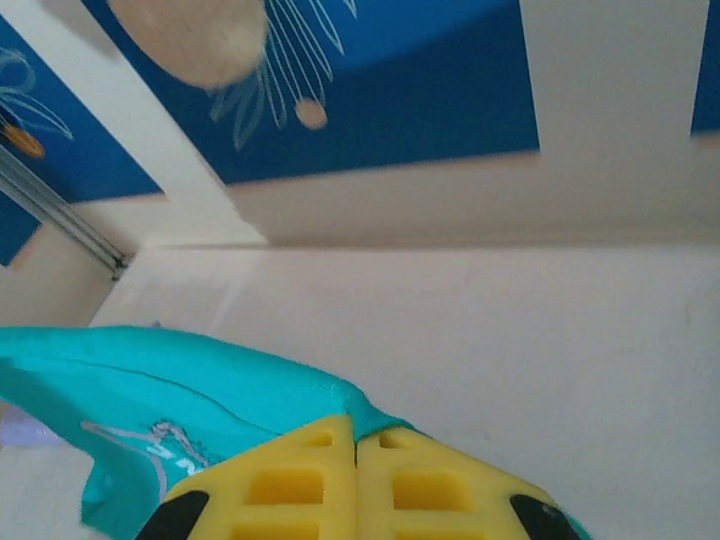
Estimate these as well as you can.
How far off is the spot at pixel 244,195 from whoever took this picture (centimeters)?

67.3

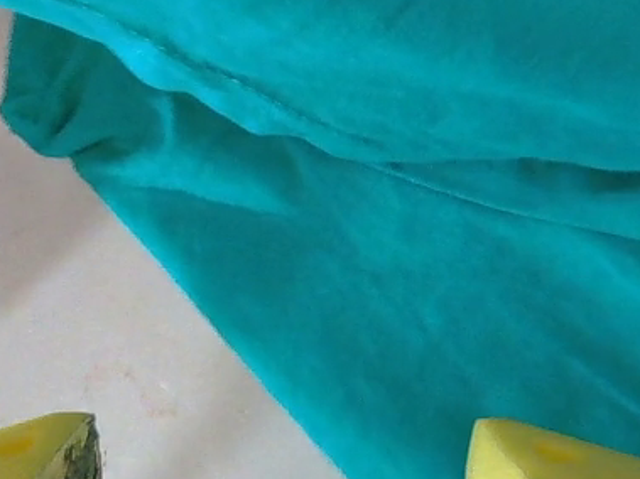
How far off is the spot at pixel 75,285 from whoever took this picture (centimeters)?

19.6

